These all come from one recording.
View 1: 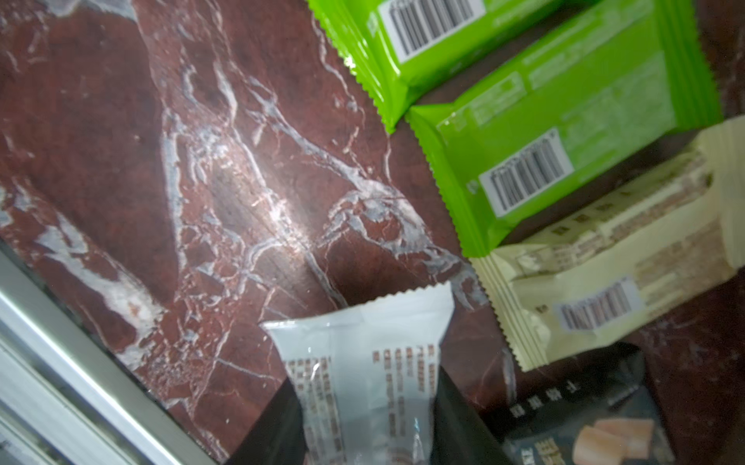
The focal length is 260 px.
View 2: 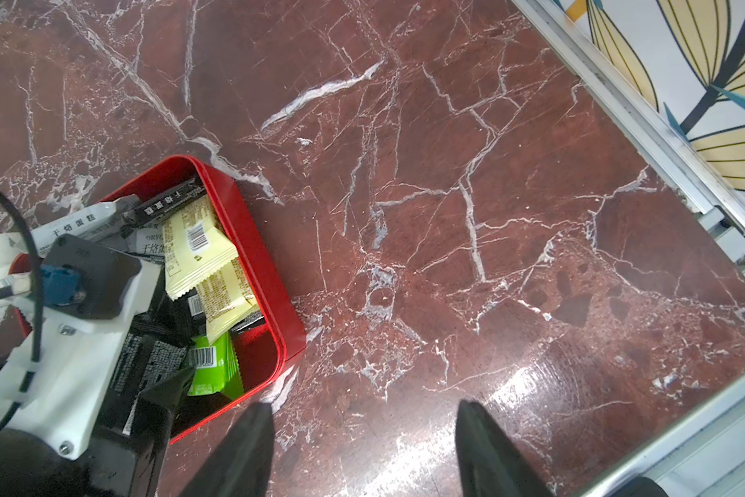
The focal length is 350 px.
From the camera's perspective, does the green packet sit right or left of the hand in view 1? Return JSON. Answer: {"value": "right"}
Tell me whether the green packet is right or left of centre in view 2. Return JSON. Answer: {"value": "left"}
